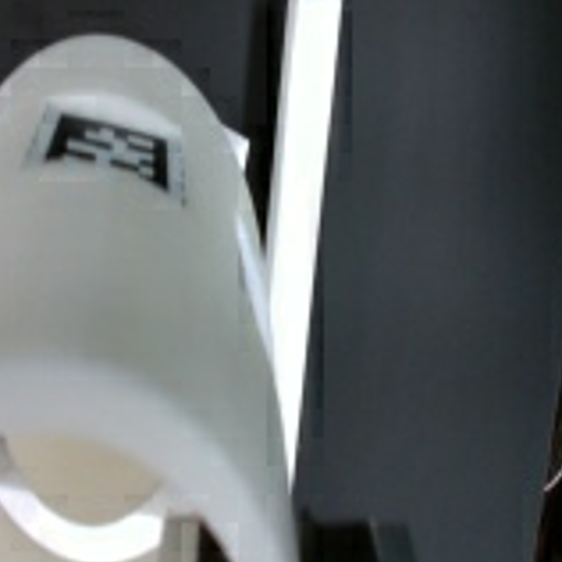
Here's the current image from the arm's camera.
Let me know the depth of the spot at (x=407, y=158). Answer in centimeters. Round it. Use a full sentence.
From the viewpoint of this photo, the spot at (x=407, y=158) is 30 centimeters away.
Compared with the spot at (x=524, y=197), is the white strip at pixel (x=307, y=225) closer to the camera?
yes
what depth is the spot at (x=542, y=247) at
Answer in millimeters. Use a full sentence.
From the viewpoint of this photo, the spot at (x=542, y=247) is 319 millimeters away.
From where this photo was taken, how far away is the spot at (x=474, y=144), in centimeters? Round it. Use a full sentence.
The distance between the lens and the spot at (x=474, y=144) is 31 centimeters.
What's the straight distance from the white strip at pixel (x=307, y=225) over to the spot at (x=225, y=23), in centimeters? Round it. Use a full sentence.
The vector from the white strip at pixel (x=307, y=225) to the spot at (x=225, y=23) has a length of 7 centimeters.
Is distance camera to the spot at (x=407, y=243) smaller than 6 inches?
no
